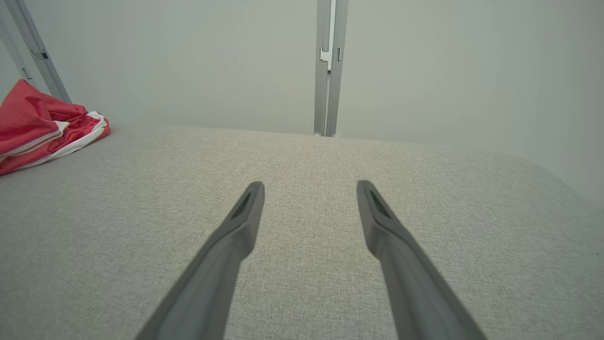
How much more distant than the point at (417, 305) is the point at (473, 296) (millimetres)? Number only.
144
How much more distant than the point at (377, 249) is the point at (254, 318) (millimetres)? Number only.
107
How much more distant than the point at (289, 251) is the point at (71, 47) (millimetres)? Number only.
526
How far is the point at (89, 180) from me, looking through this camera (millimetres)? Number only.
338
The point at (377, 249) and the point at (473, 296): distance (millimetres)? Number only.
194
